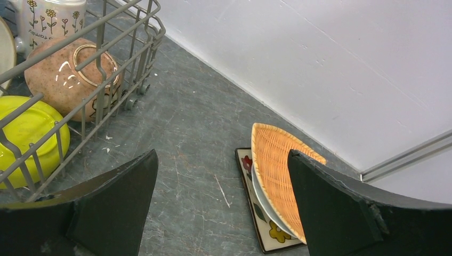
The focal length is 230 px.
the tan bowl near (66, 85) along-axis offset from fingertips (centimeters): 15.2
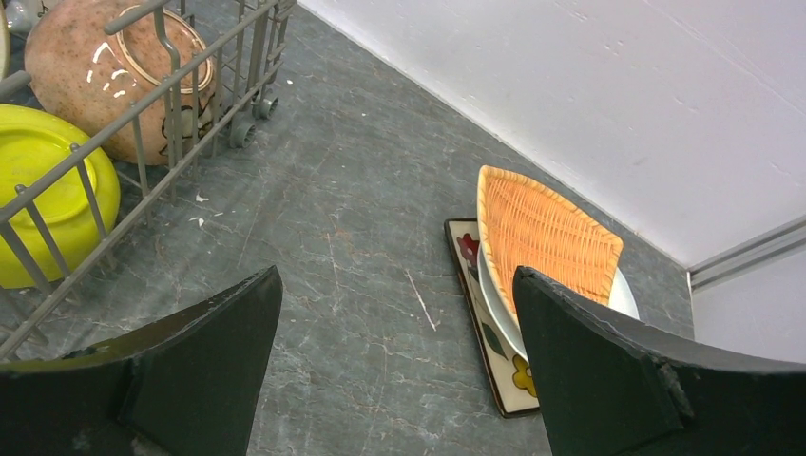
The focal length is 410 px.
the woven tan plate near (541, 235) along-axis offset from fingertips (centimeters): 20.6
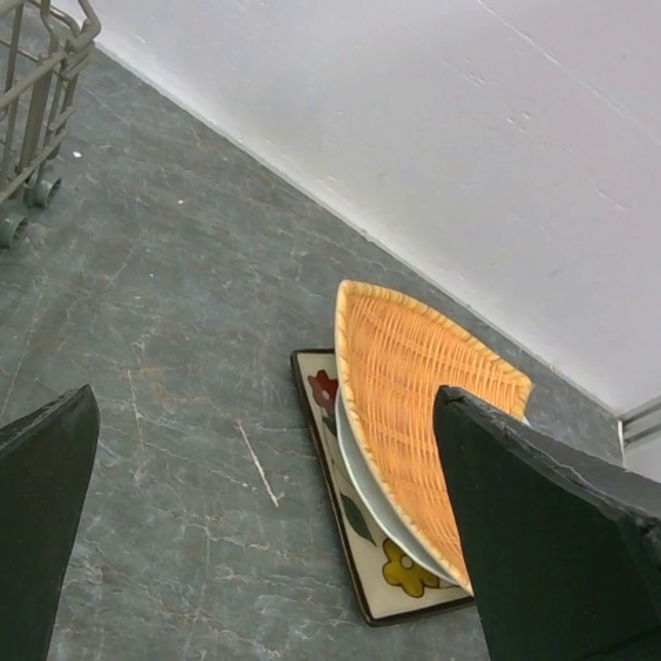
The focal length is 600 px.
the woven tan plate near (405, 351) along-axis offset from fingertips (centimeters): 21.2
